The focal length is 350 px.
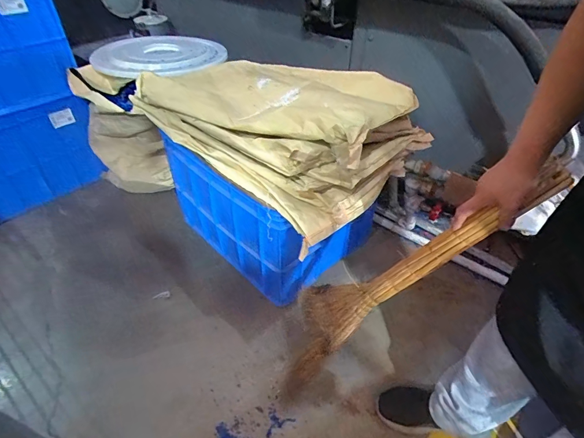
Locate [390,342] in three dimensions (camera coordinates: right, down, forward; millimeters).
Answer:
(286, 361, 1023)

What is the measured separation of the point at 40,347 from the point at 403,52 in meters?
1.39

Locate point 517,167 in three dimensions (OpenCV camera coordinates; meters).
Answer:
(0.303, -0.070, 0.472)

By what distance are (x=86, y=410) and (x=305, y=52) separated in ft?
4.50

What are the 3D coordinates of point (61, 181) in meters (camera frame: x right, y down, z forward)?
(-0.974, -0.157, 1.477)

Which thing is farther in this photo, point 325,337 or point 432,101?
point 432,101

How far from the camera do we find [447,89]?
3.498 feet

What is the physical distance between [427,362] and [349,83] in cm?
82.9

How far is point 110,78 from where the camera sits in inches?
50.56

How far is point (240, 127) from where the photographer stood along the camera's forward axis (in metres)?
0.83

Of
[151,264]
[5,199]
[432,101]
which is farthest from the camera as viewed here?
[5,199]

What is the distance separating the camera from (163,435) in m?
0.82

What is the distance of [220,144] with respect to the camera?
2.929 ft

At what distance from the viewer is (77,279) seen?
46.48 inches

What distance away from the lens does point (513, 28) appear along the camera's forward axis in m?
0.95

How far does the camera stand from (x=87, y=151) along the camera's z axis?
1.52 metres

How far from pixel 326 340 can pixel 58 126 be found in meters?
1.34

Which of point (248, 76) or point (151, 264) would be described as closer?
point (248, 76)

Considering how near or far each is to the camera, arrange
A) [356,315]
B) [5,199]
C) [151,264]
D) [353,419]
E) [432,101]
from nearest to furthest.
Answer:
[356,315], [353,419], [432,101], [151,264], [5,199]

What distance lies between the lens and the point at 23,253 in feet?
4.05

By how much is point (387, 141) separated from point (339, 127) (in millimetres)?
270

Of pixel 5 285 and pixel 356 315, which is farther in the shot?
pixel 5 285

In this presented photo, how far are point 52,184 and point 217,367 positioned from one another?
1085 millimetres
